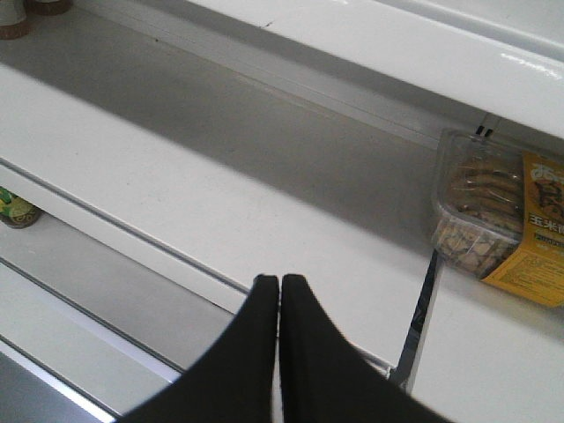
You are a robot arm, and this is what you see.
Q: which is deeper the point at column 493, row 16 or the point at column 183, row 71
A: I'd go with the point at column 183, row 71.
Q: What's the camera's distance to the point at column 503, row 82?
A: Somewhere near 19.2 cm.
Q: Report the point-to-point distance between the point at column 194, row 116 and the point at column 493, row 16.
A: I'd say 47.1 cm.
